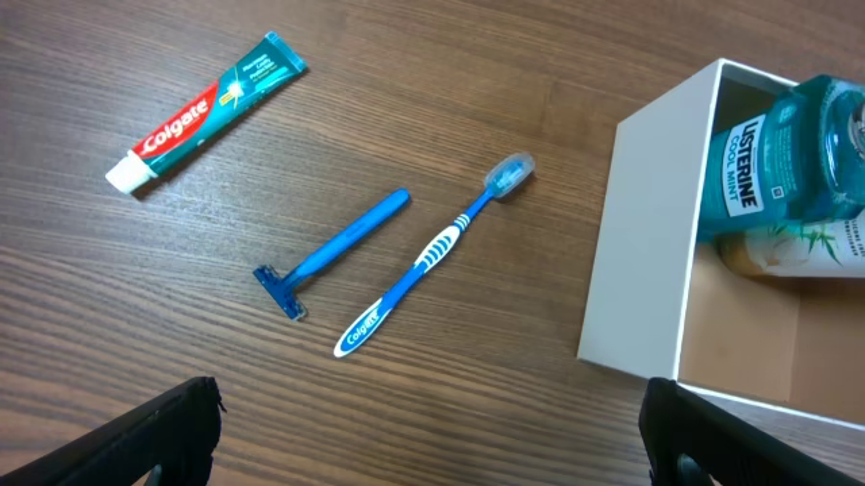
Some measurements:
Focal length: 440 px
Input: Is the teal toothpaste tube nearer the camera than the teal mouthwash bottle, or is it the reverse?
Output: The teal mouthwash bottle
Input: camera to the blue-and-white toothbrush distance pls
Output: 0.304 m
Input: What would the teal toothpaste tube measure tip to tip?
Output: 0.142 m
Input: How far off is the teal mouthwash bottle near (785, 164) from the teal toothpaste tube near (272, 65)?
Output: 0.303 m
